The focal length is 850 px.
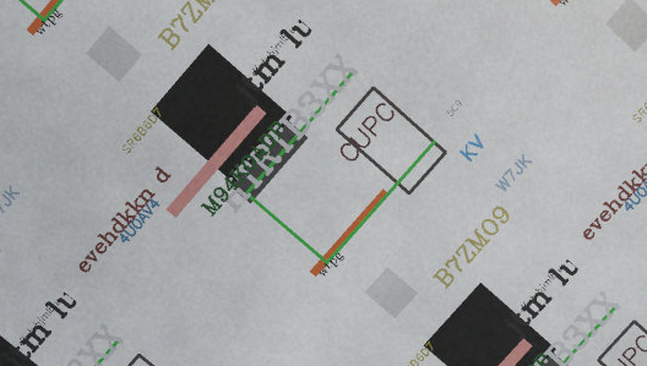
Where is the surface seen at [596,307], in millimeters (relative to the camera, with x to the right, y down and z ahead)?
(60, 27, 182)

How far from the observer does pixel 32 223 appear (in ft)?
0.613

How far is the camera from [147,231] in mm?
186

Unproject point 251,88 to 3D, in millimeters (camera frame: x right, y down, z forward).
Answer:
(-15, -20, 182)

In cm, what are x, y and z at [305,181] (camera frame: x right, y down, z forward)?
(-0.4, 0.0, 18.3)

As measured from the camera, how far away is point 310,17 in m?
0.180

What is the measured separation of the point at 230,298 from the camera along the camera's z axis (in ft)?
0.611

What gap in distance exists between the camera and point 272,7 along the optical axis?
0.592 ft

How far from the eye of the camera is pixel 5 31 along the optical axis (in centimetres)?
18.4

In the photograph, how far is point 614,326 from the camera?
183mm

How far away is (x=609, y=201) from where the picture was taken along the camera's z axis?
0.592 ft

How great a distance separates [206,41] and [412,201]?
0.055 meters

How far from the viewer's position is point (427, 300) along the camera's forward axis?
0.604ft
